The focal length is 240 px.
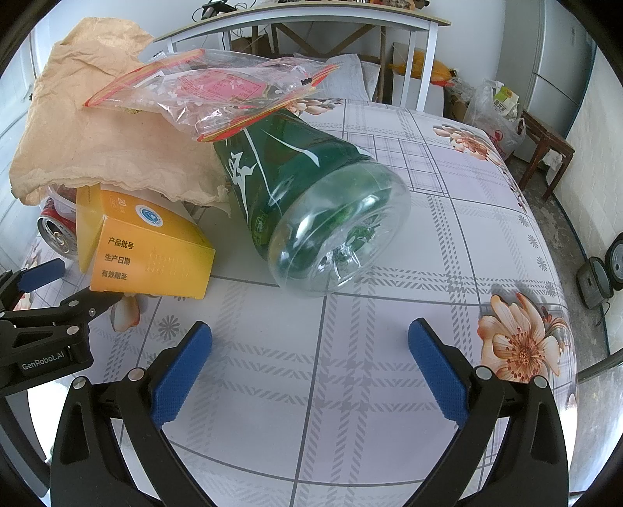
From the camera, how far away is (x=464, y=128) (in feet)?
0.871

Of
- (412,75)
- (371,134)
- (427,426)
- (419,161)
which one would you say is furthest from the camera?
(412,75)

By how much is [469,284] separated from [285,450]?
137mm

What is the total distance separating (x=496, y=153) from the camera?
0.230 metres

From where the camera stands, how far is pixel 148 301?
12.2 cm

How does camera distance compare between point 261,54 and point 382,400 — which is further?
point 261,54

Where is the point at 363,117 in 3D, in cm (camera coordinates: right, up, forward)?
(6.8, 17.4, 25.8)

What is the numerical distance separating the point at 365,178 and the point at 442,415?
113mm

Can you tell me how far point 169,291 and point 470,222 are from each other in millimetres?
204

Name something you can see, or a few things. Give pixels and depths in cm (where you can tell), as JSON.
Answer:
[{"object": "table", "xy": [350, 370], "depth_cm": 10.1}, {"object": "box", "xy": [152, 254]}, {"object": "white desk", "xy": [311, 15]}]

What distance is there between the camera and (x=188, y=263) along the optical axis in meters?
0.102

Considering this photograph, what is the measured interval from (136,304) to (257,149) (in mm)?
118

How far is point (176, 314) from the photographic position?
11.8 centimetres

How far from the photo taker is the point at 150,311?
11.8cm

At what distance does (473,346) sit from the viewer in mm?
102

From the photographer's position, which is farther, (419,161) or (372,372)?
(419,161)

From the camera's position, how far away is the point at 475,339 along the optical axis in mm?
104

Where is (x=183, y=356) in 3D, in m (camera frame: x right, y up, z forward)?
(-0.045, -0.036, 0.073)
